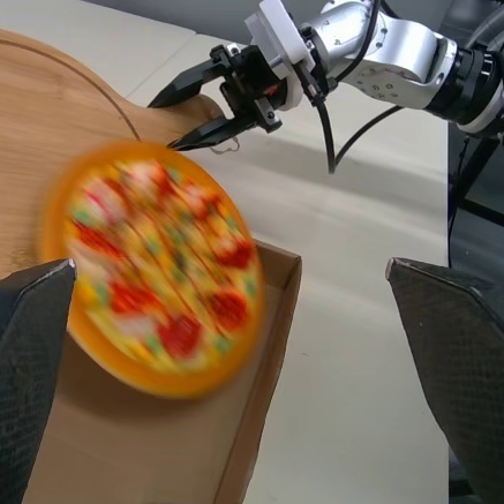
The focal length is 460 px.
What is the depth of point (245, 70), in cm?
35.0
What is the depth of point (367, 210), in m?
0.468
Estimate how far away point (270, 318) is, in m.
0.356
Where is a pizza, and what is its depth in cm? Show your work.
Pixel: (170, 286)
Opposite edges: (150, 158), (175, 372)
Size in the image = sqrt((175 - 150)**2 + (372 - 158)**2) = 215 px
Physical size ~ 14.4 cm
Distance from the camera = focal length * physical size / size in the image = 460 * 14.4 / 215 = 30.8 cm
